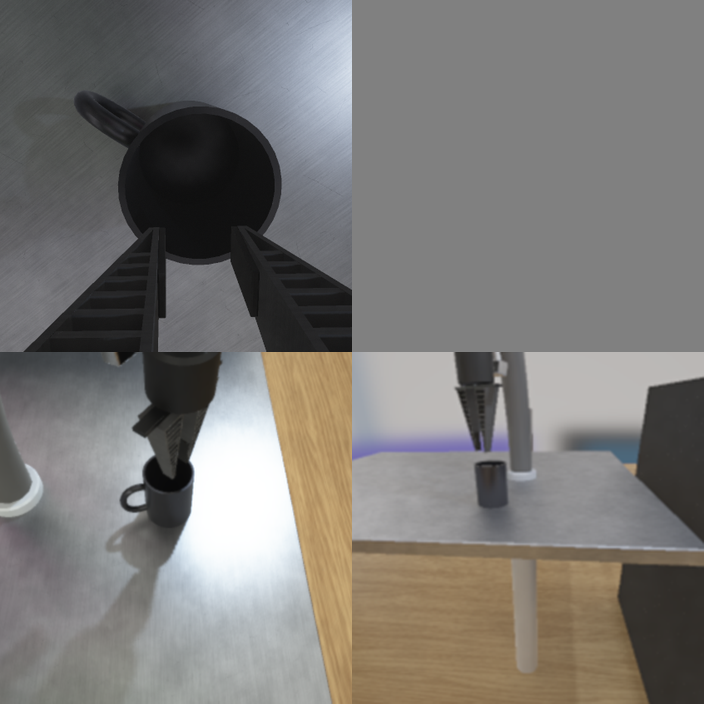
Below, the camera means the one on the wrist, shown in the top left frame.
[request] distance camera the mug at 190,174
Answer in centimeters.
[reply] 25.7 cm
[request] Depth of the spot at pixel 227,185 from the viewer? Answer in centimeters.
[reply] 25.9 cm
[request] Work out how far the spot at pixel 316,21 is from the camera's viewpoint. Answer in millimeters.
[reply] 242 mm
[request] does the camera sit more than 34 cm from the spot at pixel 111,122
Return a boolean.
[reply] false
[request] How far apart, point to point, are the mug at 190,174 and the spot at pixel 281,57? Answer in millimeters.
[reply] 92 mm
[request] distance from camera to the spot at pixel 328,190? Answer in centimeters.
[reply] 26.5 cm
